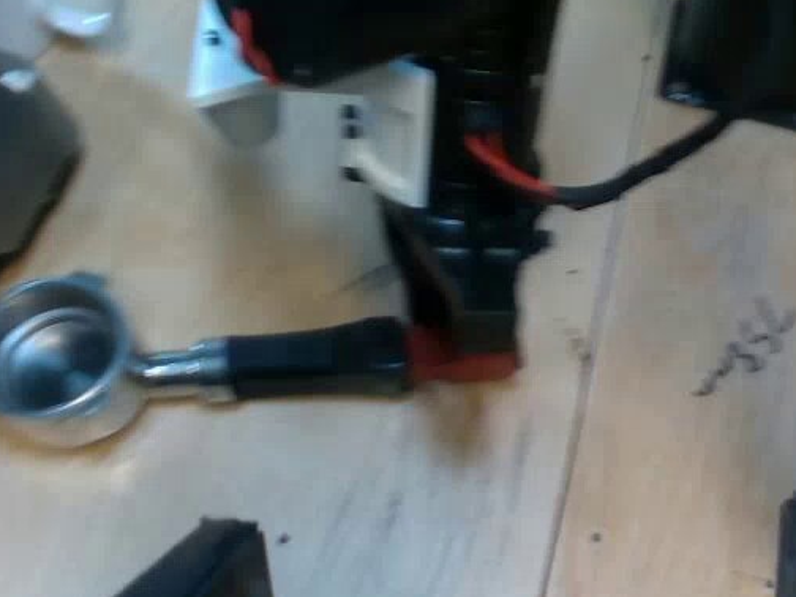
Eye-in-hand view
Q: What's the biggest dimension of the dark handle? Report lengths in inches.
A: 2.7 inches.
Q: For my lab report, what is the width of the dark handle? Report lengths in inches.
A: 1.0 inches.
